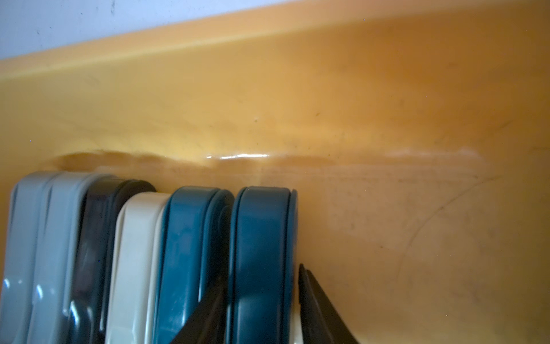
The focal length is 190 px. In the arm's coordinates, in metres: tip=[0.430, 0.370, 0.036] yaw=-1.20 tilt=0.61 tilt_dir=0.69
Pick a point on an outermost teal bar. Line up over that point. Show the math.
Outermost teal bar: at (261, 253)
Where the gripper would land: (269, 281)
Offset right in the image: about 0.000 m
Offset up in the image: about 0.016 m
Image right, in the arm's axes = (cos(yaw), sin(yaw)) = (cos(-1.20), sin(-1.20)) = (0.362, -0.932)
Image up, in the arm's axes = (-sin(yaw), cos(yaw)) = (0.932, 0.362)
Move = offset right * image right + offset up * image up = 0.000 * (0.362, -0.932) + 0.016 * (0.932, 0.362) = (0.015, 0.006) m
Goal = tip + move = (0.430, 0.370) + (0.015, 0.006) = (0.445, 0.376) m
Distance to move = sqrt(0.015^2 + 0.006^2) = 0.016 m
Lined up already (within 0.02 m)? 0.016 < 0.02, so yes
